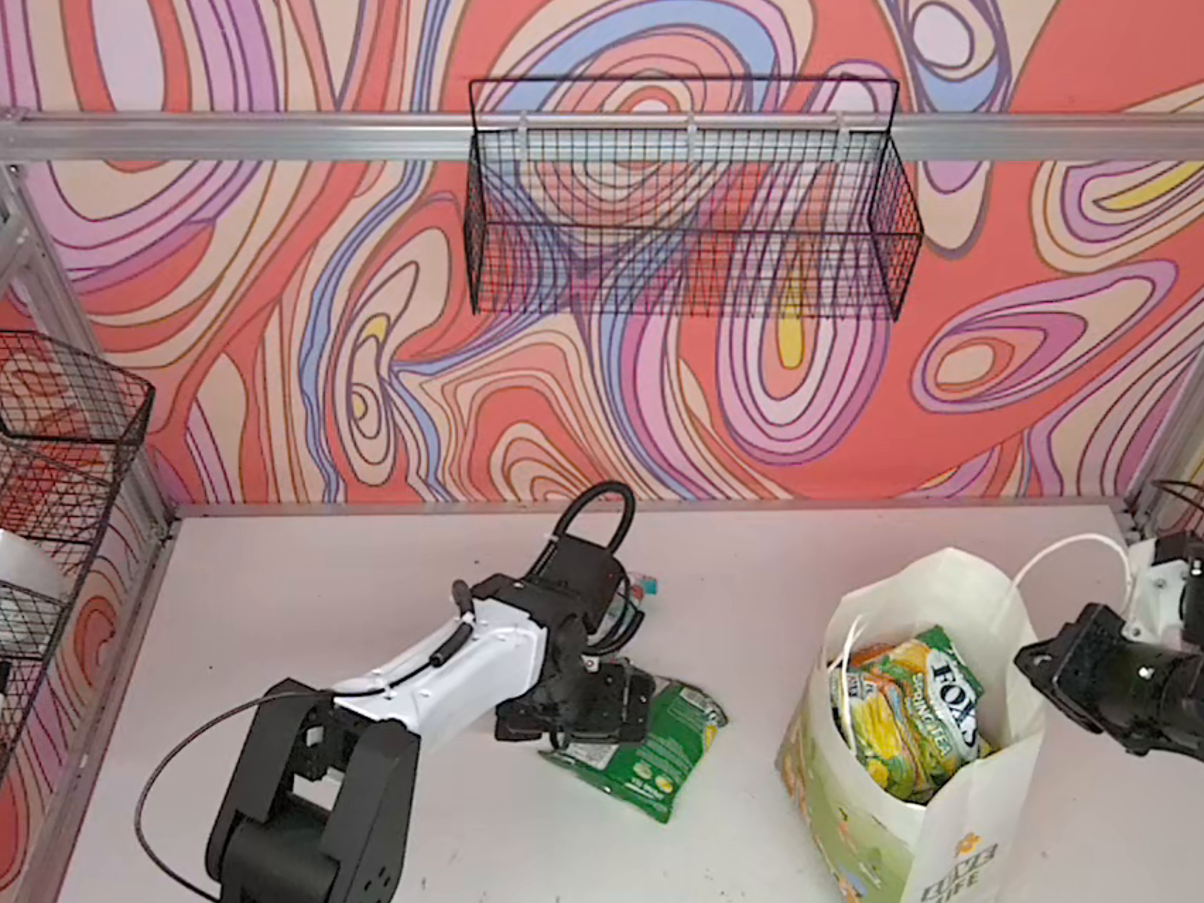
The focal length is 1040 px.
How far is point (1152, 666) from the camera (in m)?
0.652
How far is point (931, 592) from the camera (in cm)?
85.8
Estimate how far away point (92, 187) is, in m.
0.966
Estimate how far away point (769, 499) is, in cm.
128.8
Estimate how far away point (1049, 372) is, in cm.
115.7
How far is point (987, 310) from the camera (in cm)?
108.8
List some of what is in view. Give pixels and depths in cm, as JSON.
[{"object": "white paper bag with flowers", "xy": [907, 874], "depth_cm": 76.5}, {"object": "green Fox's candy bag", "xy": [650, 772], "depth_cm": 97.3}, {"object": "yellow-green Fox's candy bag", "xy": [910, 707], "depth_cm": 82.9}]
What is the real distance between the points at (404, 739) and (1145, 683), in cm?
45.6
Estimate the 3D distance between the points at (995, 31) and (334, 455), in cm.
80.0
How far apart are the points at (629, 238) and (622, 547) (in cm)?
32.8
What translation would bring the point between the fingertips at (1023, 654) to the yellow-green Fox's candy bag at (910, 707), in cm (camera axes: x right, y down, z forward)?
-7.5, 4.4, 3.9
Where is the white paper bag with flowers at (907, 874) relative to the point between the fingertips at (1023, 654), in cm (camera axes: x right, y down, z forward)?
-9.6, 16.0, -2.5
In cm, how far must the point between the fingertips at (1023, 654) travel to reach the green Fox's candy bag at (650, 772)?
35.3
